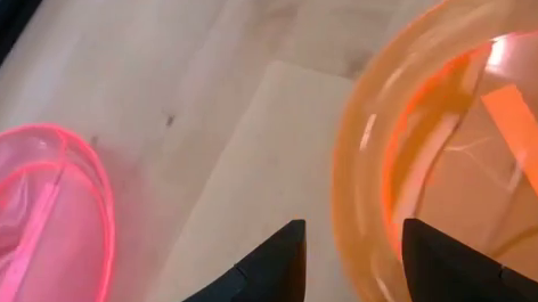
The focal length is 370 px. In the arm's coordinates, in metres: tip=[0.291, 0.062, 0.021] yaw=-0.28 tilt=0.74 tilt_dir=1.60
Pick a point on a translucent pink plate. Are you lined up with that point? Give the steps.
Translucent pink plate: at (33, 228)
Where the gripper would land if it went straight down: (367, 253)
Gap right in the picture ≈ -0.174 m
Gap up in the picture ≈ 0.021 m
Picture right, in the arm's axes = (cos(yaw), sin(yaw)) = (cos(-0.28), sin(-0.28)) = (0.961, -0.276)
Picture up, in the arm's axes = (-sin(yaw), cos(yaw)) = (0.276, 0.961)
Move = gap right · picture right + gap up · picture up = -0.174 · (0.961, -0.276) + 0.021 · (0.276, 0.961) = (-0.161, 0.068) m
Target = tip + move = (0.291, 0.062) + (-0.161, 0.068) = (0.130, 0.130) m
Distance to move = √((-0.161)² + 0.068²) = 0.175 m
Lined up (within 0.02 m)? 0.175 ≥ 0.02, so no
